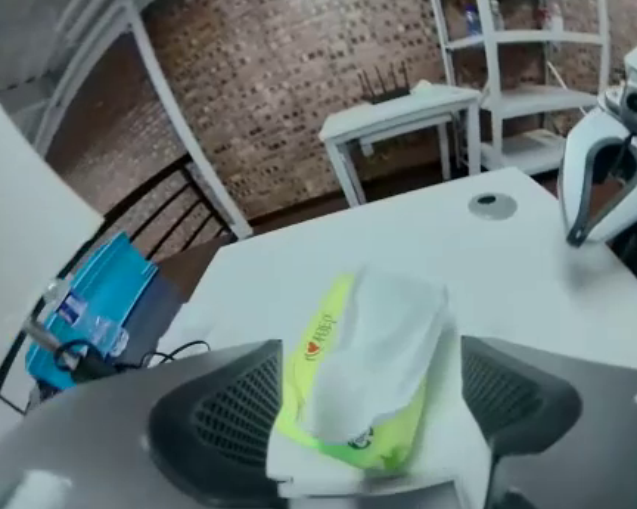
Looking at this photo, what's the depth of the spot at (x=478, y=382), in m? It's roughly 0.064 m from the lens.
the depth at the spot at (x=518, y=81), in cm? It's roughly 98.0 cm from the lens.
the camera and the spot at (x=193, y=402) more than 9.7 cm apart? no
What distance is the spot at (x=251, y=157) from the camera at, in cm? Approximately 195.3 cm.
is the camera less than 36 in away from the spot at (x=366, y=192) no
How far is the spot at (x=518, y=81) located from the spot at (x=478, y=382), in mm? I get 2229 mm.
